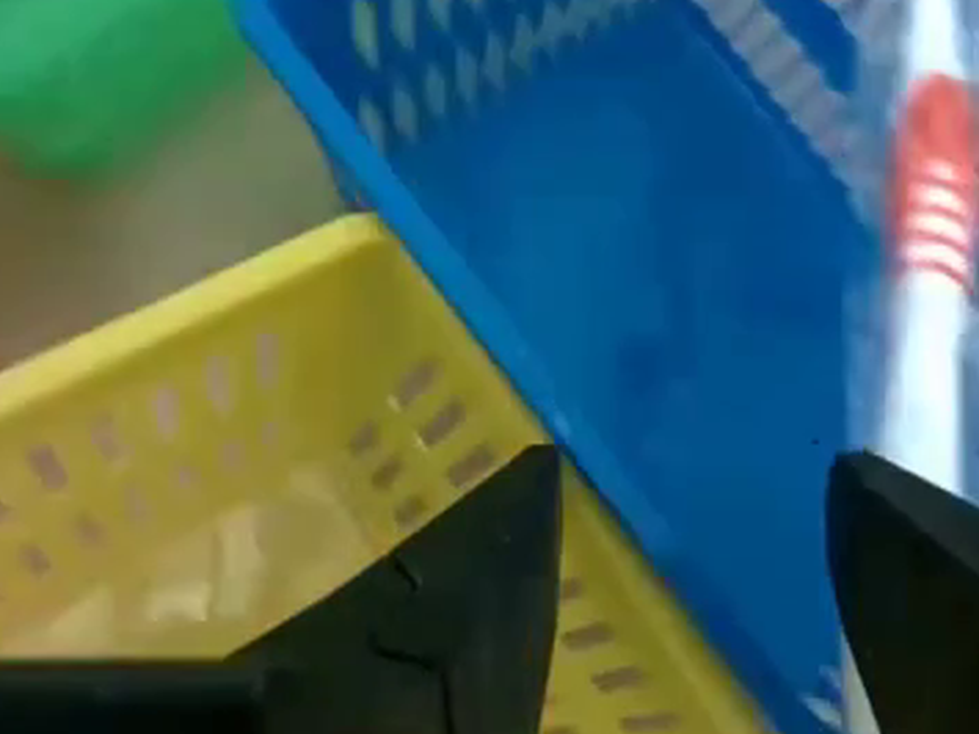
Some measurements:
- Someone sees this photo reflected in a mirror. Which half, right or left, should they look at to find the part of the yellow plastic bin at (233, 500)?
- Right.
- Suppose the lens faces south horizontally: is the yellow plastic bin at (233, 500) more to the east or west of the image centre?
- East.
